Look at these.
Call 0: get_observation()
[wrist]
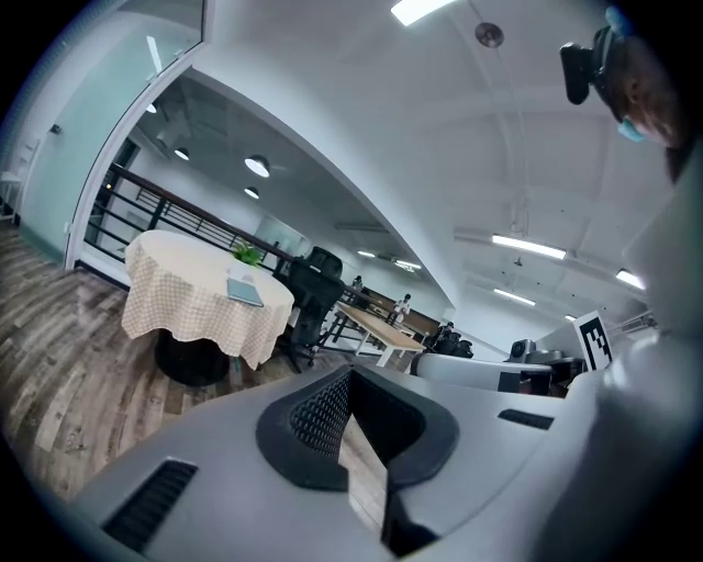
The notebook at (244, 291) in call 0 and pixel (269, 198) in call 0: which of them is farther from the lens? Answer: Depth comparison of the notebook at (244, 291) in call 0 and pixel (269, 198) in call 0: the farther is pixel (269, 198) in call 0.
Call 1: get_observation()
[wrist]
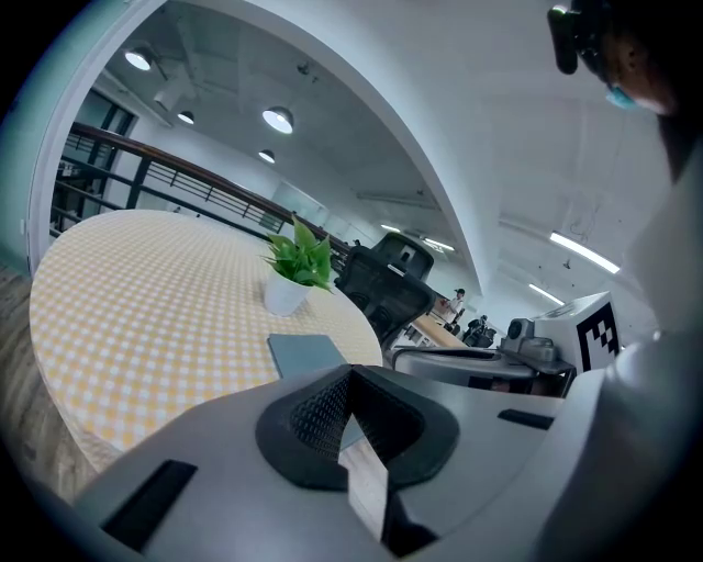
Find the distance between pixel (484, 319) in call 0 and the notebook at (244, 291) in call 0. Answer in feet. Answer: The direct distance between pixel (484, 319) in call 0 and the notebook at (244, 291) in call 0 works out to 20.4 ft.
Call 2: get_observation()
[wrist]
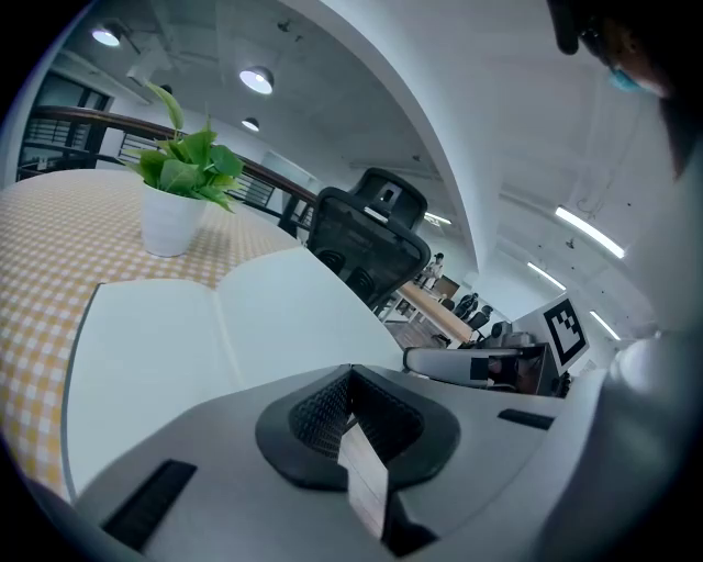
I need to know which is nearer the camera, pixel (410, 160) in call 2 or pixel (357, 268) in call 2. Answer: When pixel (410, 160) in call 2 and pixel (357, 268) in call 2 are compared by distance to the camera, the closer is pixel (357, 268) in call 2.
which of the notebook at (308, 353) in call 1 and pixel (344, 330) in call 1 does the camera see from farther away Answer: Depth comparison of the notebook at (308, 353) in call 1 and pixel (344, 330) in call 1: the farther is pixel (344, 330) in call 1.
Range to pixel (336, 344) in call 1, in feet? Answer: The distance from the camera to pixel (336, 344) in call 1 is 1.3 ft.
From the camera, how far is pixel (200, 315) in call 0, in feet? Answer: Pixel (200, 315) in call 0 is at a depth of 1.6 ft.
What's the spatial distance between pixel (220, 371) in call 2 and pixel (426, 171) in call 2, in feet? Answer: As the crow flies, pixel (220, 371) in call 2 to pixel (426, 171) in call 2 is 13.9 ft.
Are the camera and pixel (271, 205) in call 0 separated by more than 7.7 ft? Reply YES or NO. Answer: YES
